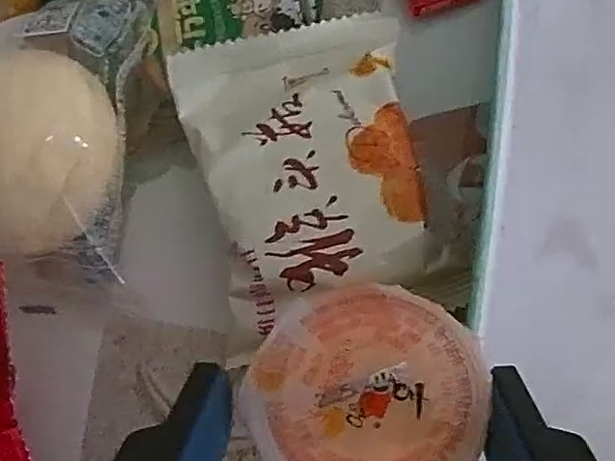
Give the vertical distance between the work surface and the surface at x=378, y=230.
around 21mm
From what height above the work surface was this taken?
around 153mm
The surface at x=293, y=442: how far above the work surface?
around 36mm
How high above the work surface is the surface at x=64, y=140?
around 33mm
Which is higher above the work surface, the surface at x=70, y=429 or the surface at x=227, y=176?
the surface at x=227, y=176
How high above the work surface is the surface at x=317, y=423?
around 36mm
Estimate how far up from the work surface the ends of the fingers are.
around 19mm
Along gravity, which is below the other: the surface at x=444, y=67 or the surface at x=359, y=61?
the surface at x=444, y=67
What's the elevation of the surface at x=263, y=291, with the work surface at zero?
around 16mm
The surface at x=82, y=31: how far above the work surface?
around 34mm
